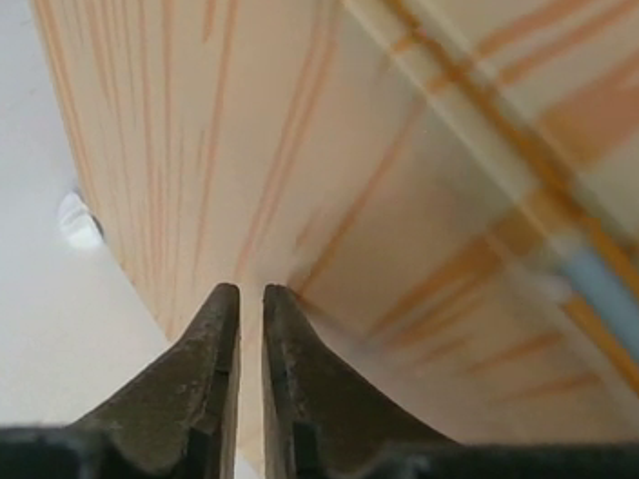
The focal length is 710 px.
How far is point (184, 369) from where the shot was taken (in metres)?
0.097

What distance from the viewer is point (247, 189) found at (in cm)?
13.5

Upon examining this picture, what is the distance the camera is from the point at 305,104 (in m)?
0.095

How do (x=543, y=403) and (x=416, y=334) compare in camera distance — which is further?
(x=416, y=334)

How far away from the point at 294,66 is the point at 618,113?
0.131 feet

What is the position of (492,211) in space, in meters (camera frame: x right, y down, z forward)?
(0.017, -0.003, 0.073)

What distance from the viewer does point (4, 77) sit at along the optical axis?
0.388 m

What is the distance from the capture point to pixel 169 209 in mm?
203

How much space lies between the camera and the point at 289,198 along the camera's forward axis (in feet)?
0.395

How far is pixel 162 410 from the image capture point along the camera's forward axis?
83 millimetres

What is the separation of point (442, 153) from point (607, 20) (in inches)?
0.82

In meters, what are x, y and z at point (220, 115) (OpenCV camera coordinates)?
(-0.018, -0.022, 0.125)

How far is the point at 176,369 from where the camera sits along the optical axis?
0.097 metres

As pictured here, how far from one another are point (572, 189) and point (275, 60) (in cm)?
4.5

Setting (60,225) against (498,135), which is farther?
(60,225)

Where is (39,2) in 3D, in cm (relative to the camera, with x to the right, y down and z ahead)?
(-8.3, -7.0, 20.1)

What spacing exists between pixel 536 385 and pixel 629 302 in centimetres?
2.2

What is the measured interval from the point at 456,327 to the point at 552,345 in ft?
0.060

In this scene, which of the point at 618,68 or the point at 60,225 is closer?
the point at 618,68

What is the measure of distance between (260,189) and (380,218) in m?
0.039

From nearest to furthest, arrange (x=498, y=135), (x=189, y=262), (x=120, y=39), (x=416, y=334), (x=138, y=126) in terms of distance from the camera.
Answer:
(x=498, y=135)
(x=416, y=334)
(x=120, y=39)
(x=138, y=126)
(x=189, y=262)

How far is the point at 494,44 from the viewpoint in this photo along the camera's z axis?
6.9 centimetres

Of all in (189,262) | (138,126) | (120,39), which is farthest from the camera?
(189,262)
